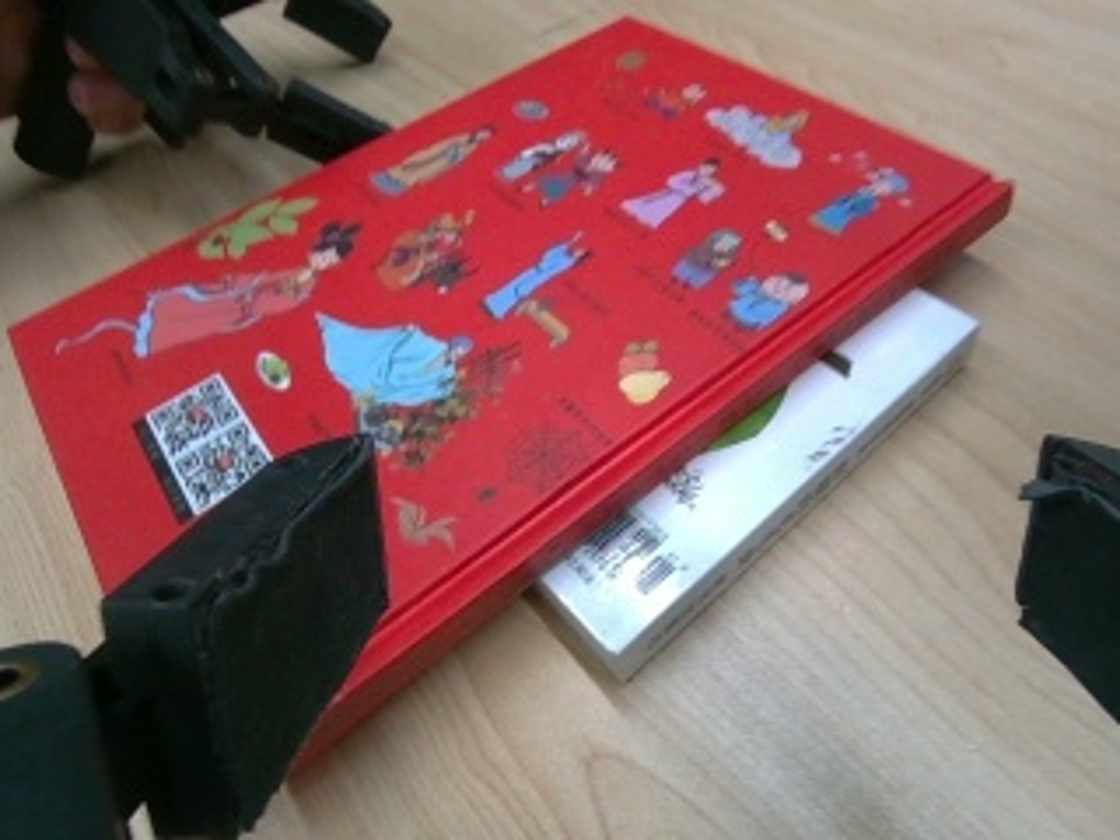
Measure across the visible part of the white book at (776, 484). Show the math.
Physical size ≈ 2.5 cm
Opposite edges: (735, 432), (800, 514)
Size in pixels = √((800 - 735)² + (514 - 432)²) = 105 px
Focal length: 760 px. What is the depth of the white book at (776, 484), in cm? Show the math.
Distance from the camera = focal length · physical size / size in pixels = 760 · 2.5 / 105 = 18.1 cm
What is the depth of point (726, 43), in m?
0.325
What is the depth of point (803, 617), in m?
0.173
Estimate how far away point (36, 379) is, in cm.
20.6
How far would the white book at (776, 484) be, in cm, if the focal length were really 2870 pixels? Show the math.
Distance from the camera = focal length · physical size / size in pixels = 2870 · 2.5 / 105 = 68.3 cm
